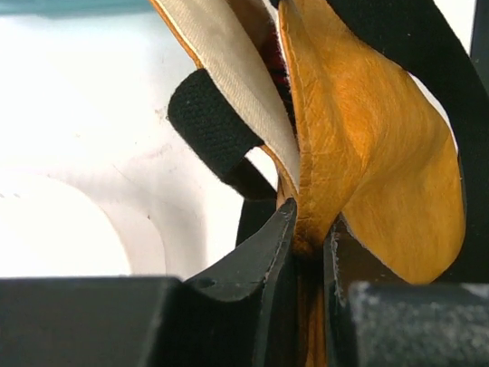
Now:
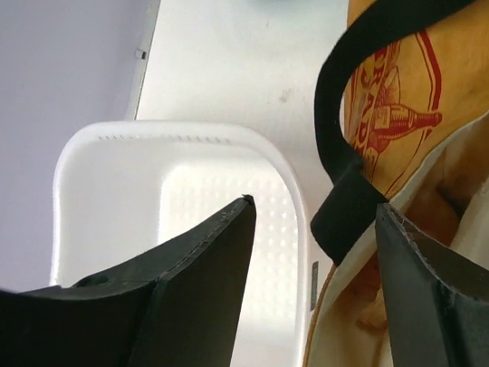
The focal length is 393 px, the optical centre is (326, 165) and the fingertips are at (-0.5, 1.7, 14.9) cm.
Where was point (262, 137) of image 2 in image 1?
[59, 182]
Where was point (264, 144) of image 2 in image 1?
[66, 190]
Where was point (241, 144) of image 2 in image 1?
[35, 195]
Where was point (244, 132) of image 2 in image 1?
[34, 179]
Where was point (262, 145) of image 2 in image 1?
[63, 192]
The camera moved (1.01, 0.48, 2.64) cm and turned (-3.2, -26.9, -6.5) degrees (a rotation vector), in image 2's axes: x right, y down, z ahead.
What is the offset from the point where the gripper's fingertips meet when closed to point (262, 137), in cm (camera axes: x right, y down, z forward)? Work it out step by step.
Same point in image 1: (59, 182)
Lens distortion: small, but the shift is too small to rely on once the turn is undone
Depth by eye ≈ 34.0 cm
Right of the camera = (x − centre x) × depth ÷ focal length = (262 − 326) × 34.0 ÷ 393 = -5.5 cm
Down from the camera = (y − centre y) × depth ÷ focal length = (137 − 165) × 34.0 ÷ 393 = -2.4 cm
From the fingertips = (right, down, depth) − fingertips = (-5.5, -2.4, 34.0) − (-0.5, 1.7, 14.9) = (-5.0, -4.1, 19.1) cm
Is that point where the fingertips would close? no
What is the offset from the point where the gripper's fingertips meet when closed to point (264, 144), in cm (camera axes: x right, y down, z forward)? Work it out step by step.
Same point in image 1: (66, 190)
Lens distortion: small, but the shift is too small to rely on once the turn is undone
Depth by eye ≈ 33.9 cm
Right of the camera = (x − centre x) × depth ÷ focal length = (264 − 326) × 33.9 ÷ 393 = -5.3 cm
Down from the camera = (y − centre y) × depth ÷ focal length = (144 − 165) × 33.9 ÷ 393 = -1.8 cm
From the fingertips = (right, down, depth) − fingertips = (-5.3, -1.8, 33.9) − (-0.5, 1.7, 14.9) = (-4.8, -3.5, 19.0) cm
Is that point where the fingertips would close? no
